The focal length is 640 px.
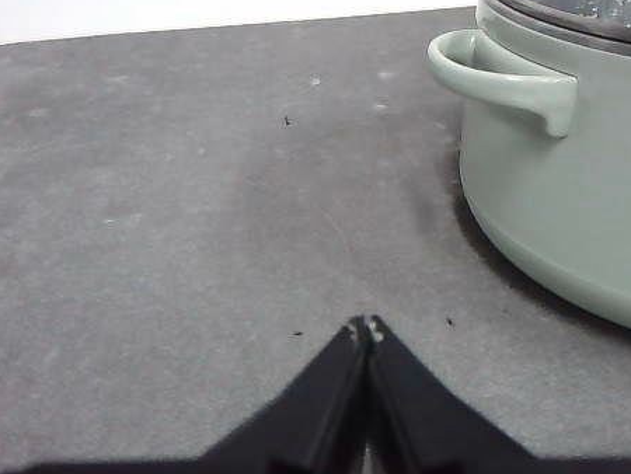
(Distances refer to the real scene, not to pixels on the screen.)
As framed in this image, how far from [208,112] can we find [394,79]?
16.9 cm

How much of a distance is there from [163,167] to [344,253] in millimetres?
172

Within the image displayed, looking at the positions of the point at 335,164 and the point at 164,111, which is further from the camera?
the point at 164,111

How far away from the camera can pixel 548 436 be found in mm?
248

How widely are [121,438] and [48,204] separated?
21.5cm

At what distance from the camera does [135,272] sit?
360 millimetres

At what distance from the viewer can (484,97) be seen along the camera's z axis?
241 millimetres

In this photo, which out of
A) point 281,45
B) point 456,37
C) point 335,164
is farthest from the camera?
point 281,45

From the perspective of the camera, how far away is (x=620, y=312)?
26.5 cm

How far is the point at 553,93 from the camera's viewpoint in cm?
23.3

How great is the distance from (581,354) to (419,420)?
0.219 metres

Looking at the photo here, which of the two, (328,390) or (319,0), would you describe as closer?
(328,390)

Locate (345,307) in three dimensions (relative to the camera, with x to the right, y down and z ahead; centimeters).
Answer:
(1.5, 3.5, 32.0)

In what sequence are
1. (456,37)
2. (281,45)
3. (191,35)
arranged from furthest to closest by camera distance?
(191,35)
(281,45)
(456,37)

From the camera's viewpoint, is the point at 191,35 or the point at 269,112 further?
the point at 191,35

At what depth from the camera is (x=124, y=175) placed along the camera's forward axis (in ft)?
1.498

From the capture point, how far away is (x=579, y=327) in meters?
0.293

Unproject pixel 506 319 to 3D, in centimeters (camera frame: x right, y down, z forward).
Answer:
(9.2, 4.0, 30.3)

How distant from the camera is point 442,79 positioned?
250 millimetres

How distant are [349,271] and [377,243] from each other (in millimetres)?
29

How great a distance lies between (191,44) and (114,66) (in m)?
0.091

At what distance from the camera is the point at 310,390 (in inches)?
3.89

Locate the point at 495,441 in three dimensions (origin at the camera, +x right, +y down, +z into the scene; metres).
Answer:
(0.023, 0.027, 0.083)
